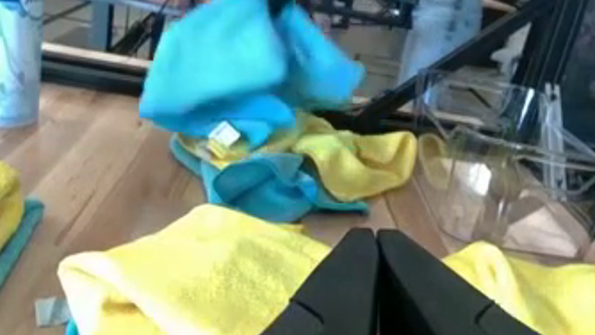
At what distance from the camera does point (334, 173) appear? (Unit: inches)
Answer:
21.6 inches
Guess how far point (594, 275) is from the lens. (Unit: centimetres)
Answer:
38.8 centimetres
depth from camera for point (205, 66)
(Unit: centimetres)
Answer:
51.2 centimetres
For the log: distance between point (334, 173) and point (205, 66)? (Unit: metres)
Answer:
0.153 metres
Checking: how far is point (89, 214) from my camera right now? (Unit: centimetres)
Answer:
46.3 centimetres
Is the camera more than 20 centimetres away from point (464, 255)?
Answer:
Yes
